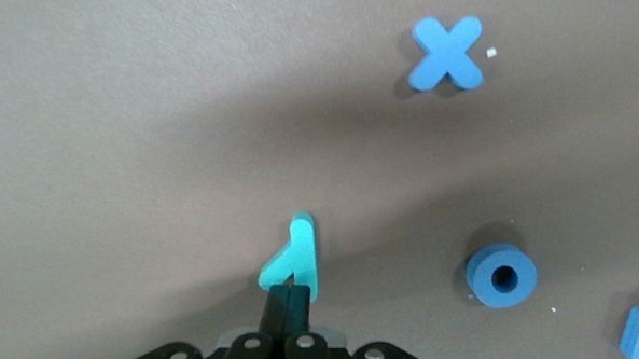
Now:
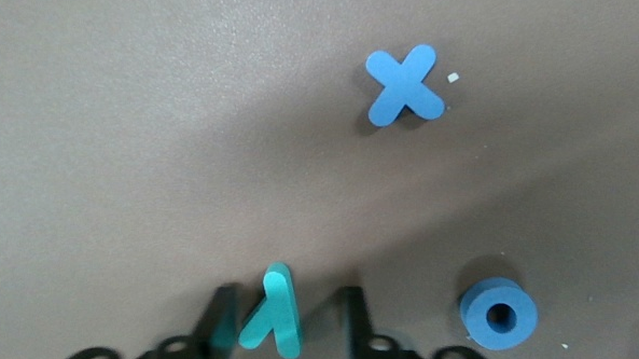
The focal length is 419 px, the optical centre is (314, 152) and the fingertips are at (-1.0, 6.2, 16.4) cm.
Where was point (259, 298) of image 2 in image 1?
[282, 243]
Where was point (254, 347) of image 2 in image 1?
[273, 290]
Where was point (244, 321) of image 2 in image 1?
[265, 264]
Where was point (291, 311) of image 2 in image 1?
[313, 257]
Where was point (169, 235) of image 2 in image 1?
[185, 190]
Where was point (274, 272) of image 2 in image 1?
[300, 219]
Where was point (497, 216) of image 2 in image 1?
[512, 185]
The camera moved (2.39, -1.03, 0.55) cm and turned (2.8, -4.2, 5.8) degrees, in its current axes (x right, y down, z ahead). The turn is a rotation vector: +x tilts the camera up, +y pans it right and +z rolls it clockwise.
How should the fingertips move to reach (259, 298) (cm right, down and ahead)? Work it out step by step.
In image 1: (282, 243)
Lens distortion: small
Corrected for the turn = (282, 243) rotated by (-2.8, 4.2, -5.8) degrees = (323, 266)
Shift in x = 323 − 259 = 64 px
Pixels from centre = 323 − 314 = 9 px
Depth = (focal length × move right − pixels from centre × move ahead) ÷ shift = (419 × 2.39 − 9 × 0.55) ÷ 64 = (1001.41 − 4.95) ÷ 64 = 996.46 ÷ 64 = 15.6 cm
Right of the camera = (x − centre x) × depth ÷ focal length = (259 − 314) × 15.6 ÷ 419 = -2.0 cm
Down from the camera = (y − centre y) × depth ÷ focal length = (298 − 152) × 15.6 ÷ 419 = 5.4 cm
Offset = (right, down, depth) − fingertips = (-2.0, 5.4, 15.6) − (-1.0, 6.2, 16.4) = (-1.0, -0.8, -0.8) cm
Between the fingers? yes
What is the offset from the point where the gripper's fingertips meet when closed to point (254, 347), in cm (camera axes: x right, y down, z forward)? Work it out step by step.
In image 1: (273, 290)
Lens distortion: small
Corrected for the turn = (273, 290) rotated by (-2.8, 4.2, -5.8) degrees = (319, 315)
Shift in x = 319 − 254 = 65 px
Pixels from centre = 319 − 314 = 5 px
Depth = (focal length × move right − pixels from centre × move ahead) ÷ shift = (419 × 2.39 − 5 × 0.55) ÷ 65 = (1001.41 − 2.75) ÷ 65 = 998.66 ÷ 65 = 15.4 cm
Right of the camera = (x − centre x) × depth ÷ focal length = (254 − 314) × 15.4 ÷ 419 = -2.2 cm
Down from the camera = (y − centre y) × depth ÷ focal length = (347 − 152) × 15.4 ÷ 419 = 7.2 cm
Offset = (right, down, depth) − fingertips = (-2.2, 7.2, 15.4) − (-1.0, 6.2, 16.4) = (-1.2, 1.0, -1.0) cm
Between the fingers? yes
